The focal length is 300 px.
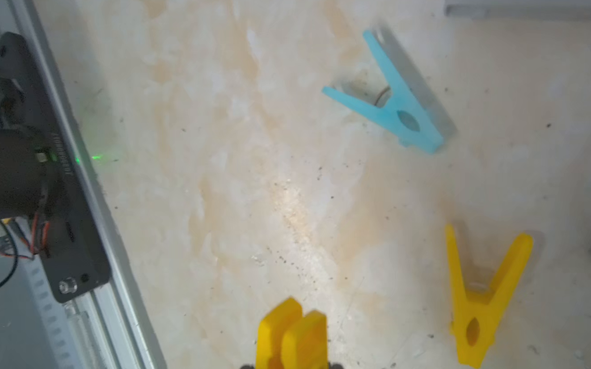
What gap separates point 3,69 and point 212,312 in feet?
0.84

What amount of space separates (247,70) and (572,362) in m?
0.20

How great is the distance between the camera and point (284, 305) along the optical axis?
0.278ft

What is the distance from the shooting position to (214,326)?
0.657ft

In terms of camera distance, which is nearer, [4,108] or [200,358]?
[200,358]

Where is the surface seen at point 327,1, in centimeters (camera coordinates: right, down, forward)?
(1.5, -8.3, 15.1)

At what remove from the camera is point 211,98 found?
0.18 metres

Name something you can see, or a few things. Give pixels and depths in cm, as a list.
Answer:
- yellow clothespin (290, 333): 7.6 cm
- rail (119, 361): 24.8 cm

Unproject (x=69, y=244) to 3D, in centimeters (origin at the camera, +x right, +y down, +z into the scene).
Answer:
(-18.0, 4.5, 23.5)

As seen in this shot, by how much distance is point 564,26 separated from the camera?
114mm

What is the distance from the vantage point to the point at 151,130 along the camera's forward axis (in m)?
0.21

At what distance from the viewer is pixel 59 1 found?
23.6cm

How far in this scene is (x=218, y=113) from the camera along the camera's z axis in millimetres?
183

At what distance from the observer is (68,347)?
0.27 meters

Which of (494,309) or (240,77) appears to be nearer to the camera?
(494,309)

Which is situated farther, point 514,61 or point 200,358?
point 200,358

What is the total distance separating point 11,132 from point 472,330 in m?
0.32

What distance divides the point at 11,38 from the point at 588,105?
1.209 feet
